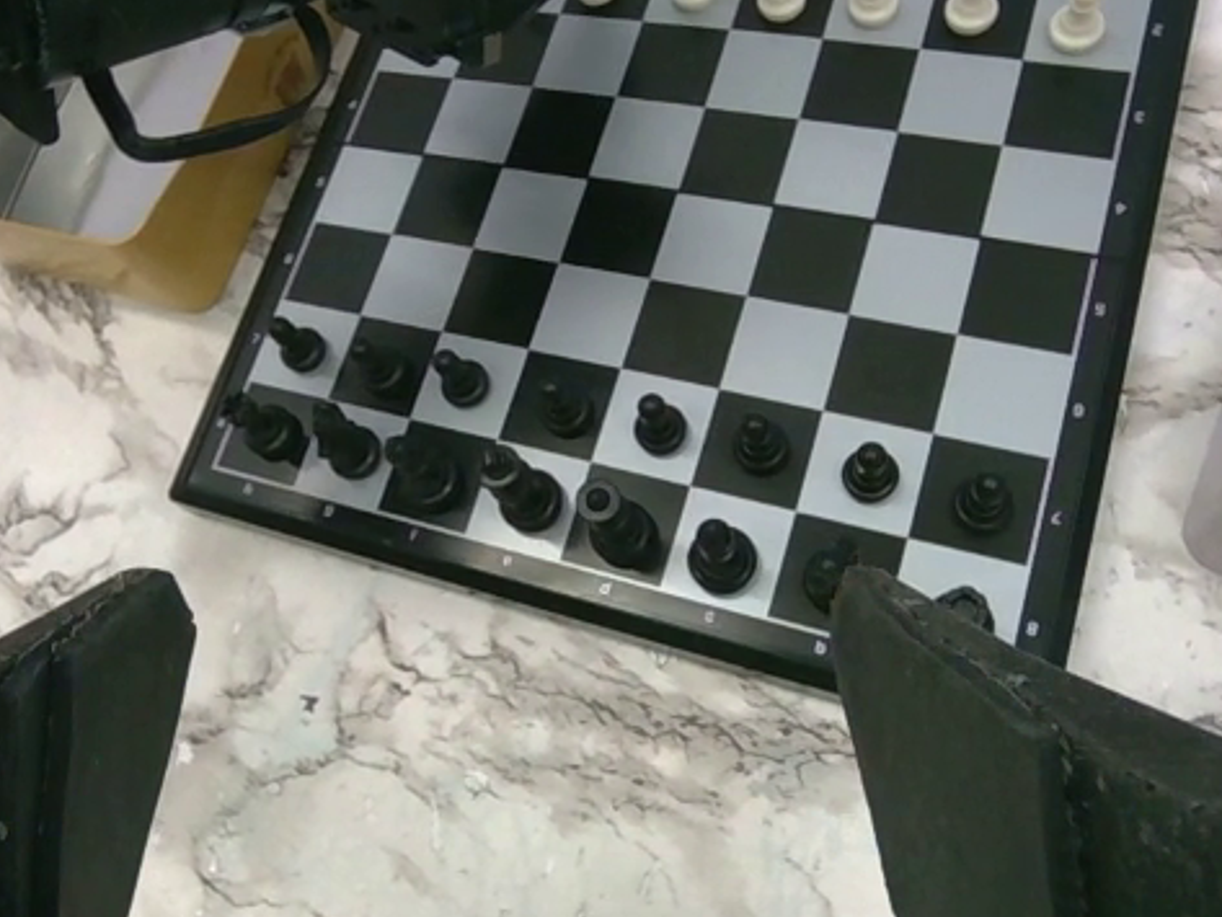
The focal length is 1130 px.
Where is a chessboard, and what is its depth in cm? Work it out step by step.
Location: (685, 339)
Edge pixels: (322, 142), (1135, 305)
Size in the image = sqrt((1135 - 322)^2 + (305 - 142)^2) = 829 px
Actual size: about 27.7 cm
Distance = focal length * actual size / size in the image = 1130 * 27.7 / 829 = 37.8 cm
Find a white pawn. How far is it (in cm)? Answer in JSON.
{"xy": [975, 6], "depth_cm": 35.3}
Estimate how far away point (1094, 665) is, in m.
0.30
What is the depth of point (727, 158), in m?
0.37
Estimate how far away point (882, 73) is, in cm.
36.2
